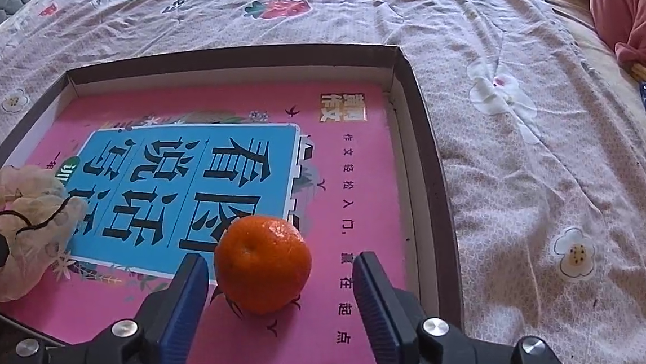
Let's figure out how wide the orange seen at 262,259 is. Answer in millimetres. Format: JSON Answer: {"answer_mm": 38}
Report the depth value at the orange seen at 262,259. Answer in millimetres. Format: JSON Answer: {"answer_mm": 127}
